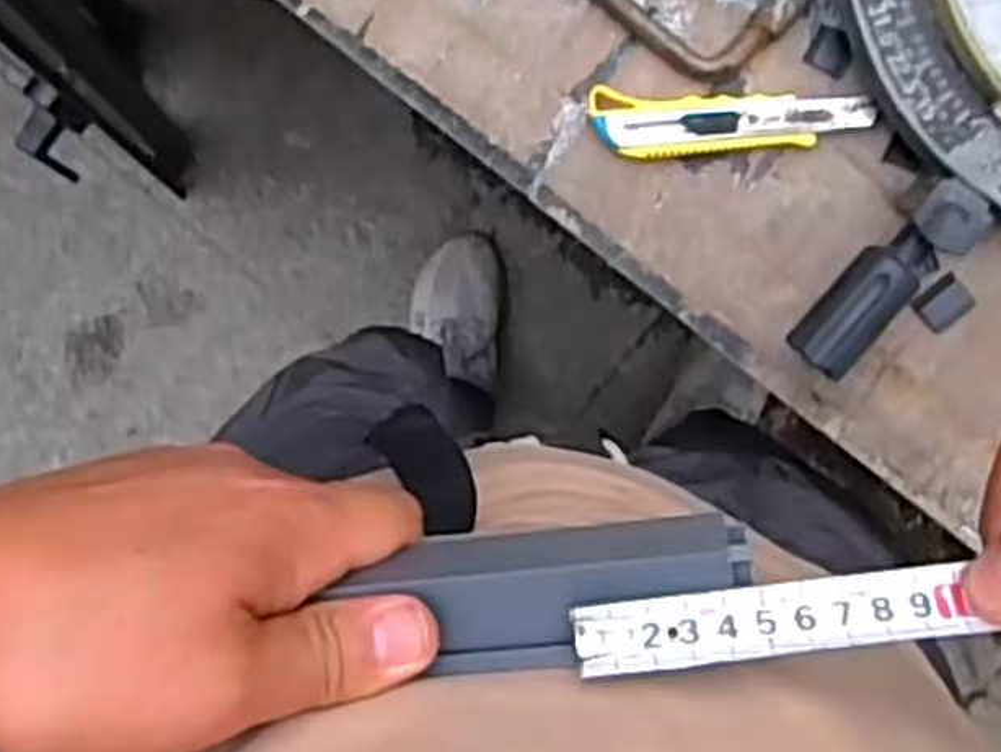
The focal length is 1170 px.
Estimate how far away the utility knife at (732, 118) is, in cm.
71.1
